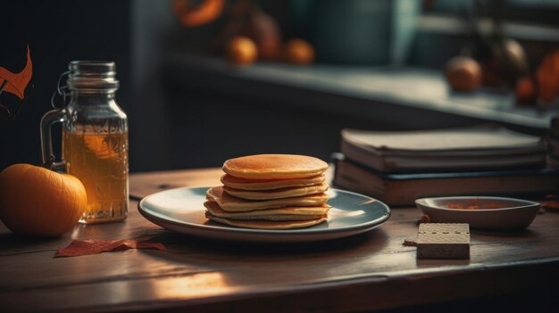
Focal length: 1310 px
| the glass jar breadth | 0.1 metres |
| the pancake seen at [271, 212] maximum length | 0.1 metres |
